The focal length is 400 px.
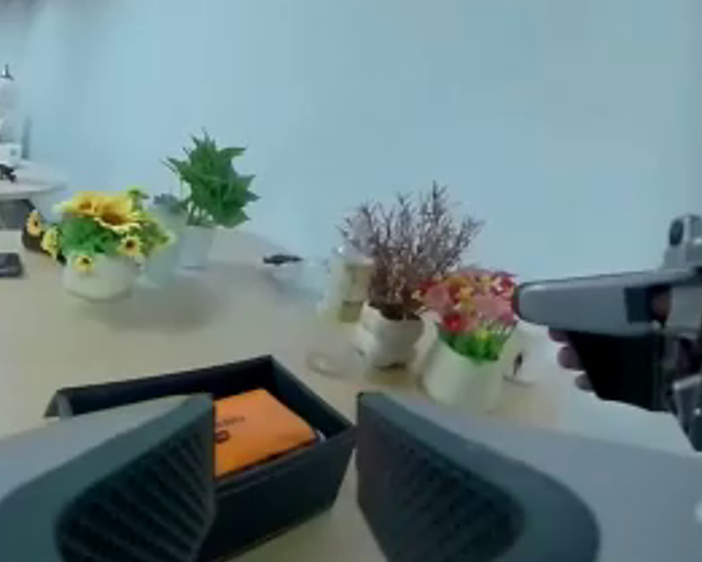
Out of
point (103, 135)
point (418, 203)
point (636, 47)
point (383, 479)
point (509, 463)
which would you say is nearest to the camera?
point (509, 463)

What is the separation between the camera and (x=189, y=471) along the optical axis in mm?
86

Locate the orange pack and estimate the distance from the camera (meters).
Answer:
[256, 439], 0.292 meters

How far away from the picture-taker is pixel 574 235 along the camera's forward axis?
0.82m

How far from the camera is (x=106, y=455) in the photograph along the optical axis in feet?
0.21

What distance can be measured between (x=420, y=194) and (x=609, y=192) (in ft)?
1.41

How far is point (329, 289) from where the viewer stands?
1.819 ft

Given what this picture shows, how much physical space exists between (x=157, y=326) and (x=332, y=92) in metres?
0.86

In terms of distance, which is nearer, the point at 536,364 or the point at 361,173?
the point at 536,364

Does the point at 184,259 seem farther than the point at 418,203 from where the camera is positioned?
No

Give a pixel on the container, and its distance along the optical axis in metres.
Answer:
(283, 506), 0.298 metres

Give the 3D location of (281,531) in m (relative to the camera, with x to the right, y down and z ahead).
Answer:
(-0.051, 0.208, 0.315)

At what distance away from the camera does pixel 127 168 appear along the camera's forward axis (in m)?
1.86

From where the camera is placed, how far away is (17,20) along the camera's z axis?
10.367ft

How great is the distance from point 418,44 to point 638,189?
629 mm

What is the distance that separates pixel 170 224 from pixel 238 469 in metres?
0.56

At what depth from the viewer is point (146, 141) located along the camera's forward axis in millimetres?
1736

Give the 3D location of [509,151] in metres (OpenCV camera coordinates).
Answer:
(0.364, -0.280, 0.870)

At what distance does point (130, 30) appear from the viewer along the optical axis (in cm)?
178.5
